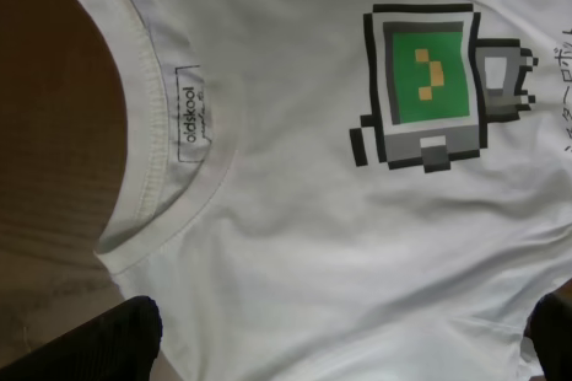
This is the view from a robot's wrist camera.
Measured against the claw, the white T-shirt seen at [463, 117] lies right.
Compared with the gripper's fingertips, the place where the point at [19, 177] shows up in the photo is higher.
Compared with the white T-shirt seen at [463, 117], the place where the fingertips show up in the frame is lower.
